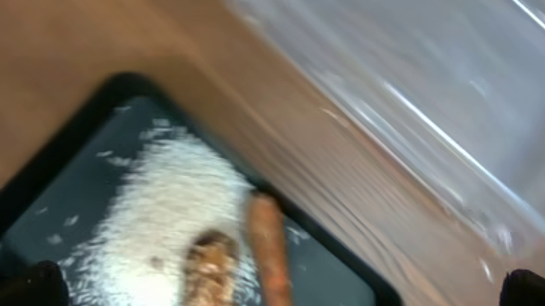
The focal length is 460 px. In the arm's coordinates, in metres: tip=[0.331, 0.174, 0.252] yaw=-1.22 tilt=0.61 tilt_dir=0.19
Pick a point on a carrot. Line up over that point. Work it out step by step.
Carrot: pixel (266, 235)
Going straight down, the gripper lands at: (247, 220)
Gap right in the image ≈ 0.012 m
Gap up in the image ≈ -0.010 m
Image right, in the arm's axes = (cos(yaw), sin(yaw)) = (cos(-1.22), sin(-1.22)) = (0.344, -0.939)
Image up, in the arm's axes = (-sin(yaw), cos(yaw)) = (0.939, 0.344)
Move = gap right * image right + gap up * image up = 0.012 * (0.344, -0.939) + (-0.010) * (0.939, 0.344) = (-0.005, -0.015) m
New position = tip + move = (0.331, 0.174) + (-0.005, -0.015) = (0.326, 0.159) m
Distance to move = sqrt((-0.005)^2 + (-0.015)^2) = 0.016 m
Lined up before moving (within 0.02 m)? 0.016 < 0.02, so yes
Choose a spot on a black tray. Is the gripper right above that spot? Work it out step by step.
Black tray: pixel (347, 302)
Going straight down, the gripper lands at: (247, 220)
Gap right in the image ≈ 0.077 m
Gap up in the image ≈ -0.062 m
Image right, in the arm's axes = (cos(yaw), sin(yaw)) = (cos(-1.22), sin(-1.22)) = (0.344, -0.939)
Image up, in the arm's axes = (-sin(yaw), cos(yaw)) = (0.939, 0.344)
Move = gap right * image right + gap up * image up = 0.077 * (0.344, -0.939) + (-0.062) * (0.939, 0.344) = (-0.032, -0.094) m
New position = tip + move = (0.331, 0.174) + (-0.032, -0.094) = (0.299, 0.080) m
Distance to move = sqrt((-0.032)^2 + (-0.094)^2) = 0.099 m
Lined up (within 0.02 m)? 0.099 >= 0.02, so no
